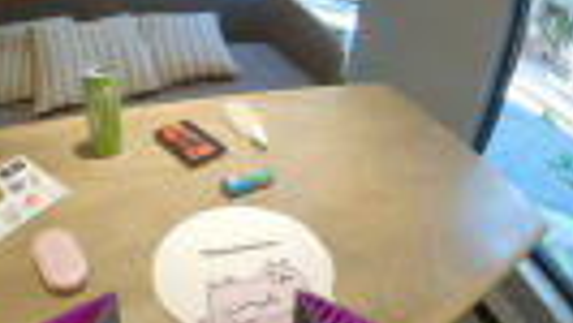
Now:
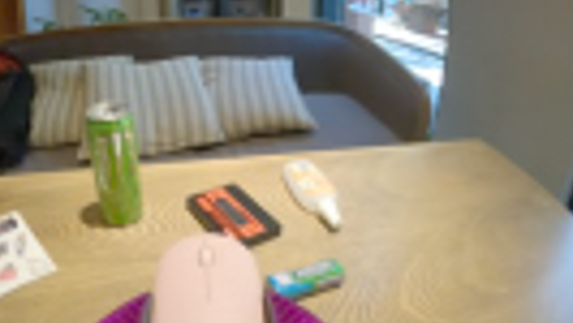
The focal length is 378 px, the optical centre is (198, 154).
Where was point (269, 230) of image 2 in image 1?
[218, 150]
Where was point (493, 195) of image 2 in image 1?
[389, 126]
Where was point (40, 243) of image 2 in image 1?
[50, 175]
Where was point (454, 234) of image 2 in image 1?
[354, 152]
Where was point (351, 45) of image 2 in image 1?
[271, 1]
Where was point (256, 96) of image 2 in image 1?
[187, 48]
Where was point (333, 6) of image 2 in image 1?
out of view
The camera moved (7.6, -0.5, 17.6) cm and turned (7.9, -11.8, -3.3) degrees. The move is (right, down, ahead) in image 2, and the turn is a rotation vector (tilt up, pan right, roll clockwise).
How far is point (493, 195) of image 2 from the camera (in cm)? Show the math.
Same point in image 1: (389, 126)
Lens distortion: too large to triangulate
Depth ≈ 48.5 cm
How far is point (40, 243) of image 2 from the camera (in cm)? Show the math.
Same point in image 1: (50, 175)
Lens distortion: too large to triangulate
Depth ≈ 44.2 cm
